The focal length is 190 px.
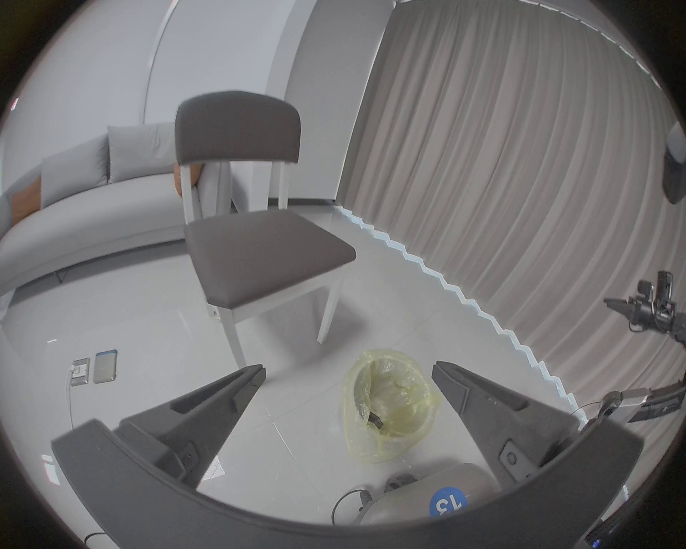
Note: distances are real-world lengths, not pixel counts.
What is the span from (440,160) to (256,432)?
197.1cm

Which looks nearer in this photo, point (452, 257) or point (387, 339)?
point (387, 339)

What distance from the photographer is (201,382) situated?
0.471 meters

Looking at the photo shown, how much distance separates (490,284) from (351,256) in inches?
51.07

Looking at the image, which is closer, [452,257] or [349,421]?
[349,421]

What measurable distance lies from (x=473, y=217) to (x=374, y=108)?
150.1 cm

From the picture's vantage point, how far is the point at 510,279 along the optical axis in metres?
1.009

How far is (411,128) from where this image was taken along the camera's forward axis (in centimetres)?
129.0

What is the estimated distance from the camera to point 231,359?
576 millimetres

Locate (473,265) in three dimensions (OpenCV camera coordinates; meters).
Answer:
(1.020, -0.081, 1.270)

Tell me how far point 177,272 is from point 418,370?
1185 mm

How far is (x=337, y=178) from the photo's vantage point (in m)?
2.107

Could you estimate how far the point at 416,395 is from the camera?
0.445 m

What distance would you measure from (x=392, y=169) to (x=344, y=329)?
1.562 metres

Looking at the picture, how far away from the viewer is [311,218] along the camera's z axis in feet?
5.911

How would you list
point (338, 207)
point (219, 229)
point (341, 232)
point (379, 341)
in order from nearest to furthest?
1. point (219, 229)
2. point (379, 341)
3. point (341, 232)
4. point (338, 207)

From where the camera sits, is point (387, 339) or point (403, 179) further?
point (403, 179)

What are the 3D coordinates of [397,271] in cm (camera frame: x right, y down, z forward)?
(42.0, -3.8, 140.5)

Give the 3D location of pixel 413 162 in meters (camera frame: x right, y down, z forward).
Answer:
(0.628, -1.018, 1.444)

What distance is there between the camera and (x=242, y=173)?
40.47 inches

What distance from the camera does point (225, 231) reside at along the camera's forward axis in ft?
1.363

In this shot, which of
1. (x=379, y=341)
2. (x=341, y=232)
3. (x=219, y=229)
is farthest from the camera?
(x=341, y=232)

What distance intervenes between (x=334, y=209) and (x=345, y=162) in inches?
23.62
